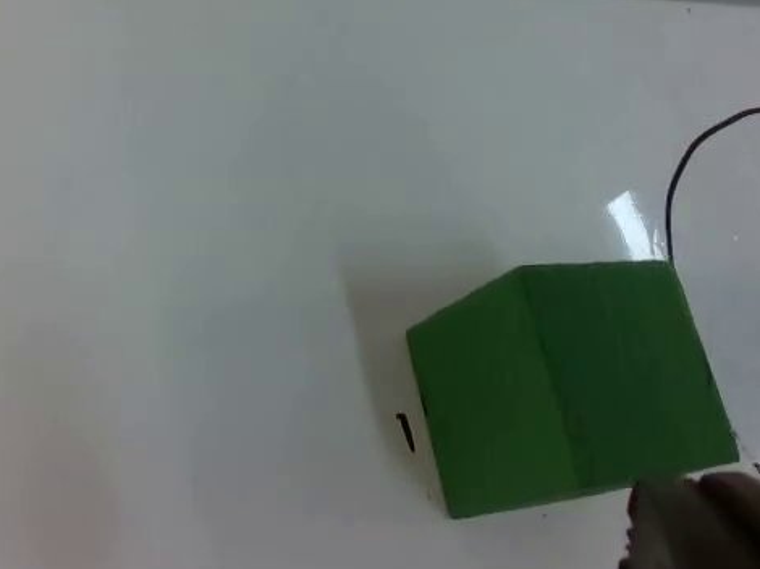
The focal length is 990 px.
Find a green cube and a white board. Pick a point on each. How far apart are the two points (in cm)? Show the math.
Green cube: at (566, 383), depth ~ 20.8 cm
White board: at (164, 202), depth ~ 24.7 cm
Gap in the image plane ~ 9.9 cm
Depth gap = 24.7 - 20.8 = 3.9 cm
Distance = sqrt(gap in the image plane**2 + depth gap**2) = sqrt(9.9**2 + 3.9**2) = 10.6 cm
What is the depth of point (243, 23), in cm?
27.8
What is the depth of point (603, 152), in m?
0.32
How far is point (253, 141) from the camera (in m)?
0.27
